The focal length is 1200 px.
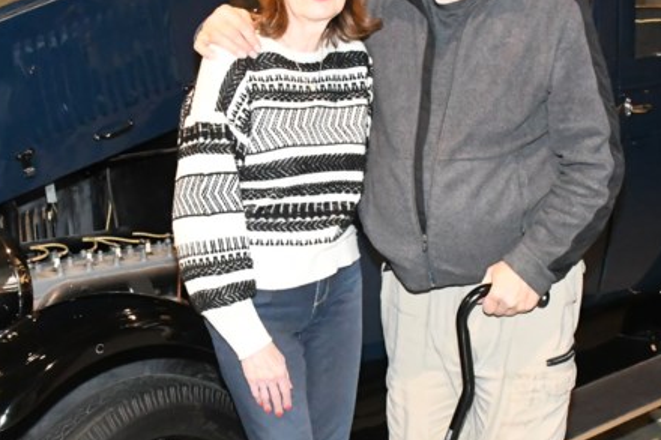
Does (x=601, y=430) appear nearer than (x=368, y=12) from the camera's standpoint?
No

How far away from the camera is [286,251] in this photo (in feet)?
7.46

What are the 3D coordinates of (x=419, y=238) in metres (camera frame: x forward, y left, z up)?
(2.55, -0.19, -0.04)

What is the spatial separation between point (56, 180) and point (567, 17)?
130 centimetres

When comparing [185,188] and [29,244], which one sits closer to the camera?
[185,188]

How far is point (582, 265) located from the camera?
2.73 m

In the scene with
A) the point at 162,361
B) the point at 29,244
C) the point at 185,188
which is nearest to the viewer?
the point at 185,188

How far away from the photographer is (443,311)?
2.67 m

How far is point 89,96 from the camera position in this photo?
2762 millimetres

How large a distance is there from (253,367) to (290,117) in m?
0.47

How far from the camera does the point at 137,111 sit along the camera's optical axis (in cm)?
282

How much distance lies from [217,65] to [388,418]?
1.04 metres

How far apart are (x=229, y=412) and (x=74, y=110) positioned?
30.7 inches

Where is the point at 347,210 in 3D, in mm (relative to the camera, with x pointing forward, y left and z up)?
(2364, -33, 17)

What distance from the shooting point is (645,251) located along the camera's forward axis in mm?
3757

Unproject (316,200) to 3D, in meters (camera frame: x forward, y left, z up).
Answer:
(2.30, 0.03, 0.04)

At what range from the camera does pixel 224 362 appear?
2268 millimetres

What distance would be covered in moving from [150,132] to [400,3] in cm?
68

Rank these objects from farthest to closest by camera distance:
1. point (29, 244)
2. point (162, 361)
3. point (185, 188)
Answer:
point (29, 244)
point (162, 361)
point (185, 188)

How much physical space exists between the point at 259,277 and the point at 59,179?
899 mm

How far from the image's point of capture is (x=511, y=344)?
2.64 metres

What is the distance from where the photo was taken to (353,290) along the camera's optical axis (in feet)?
7.96

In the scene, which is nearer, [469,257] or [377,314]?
[469,257]
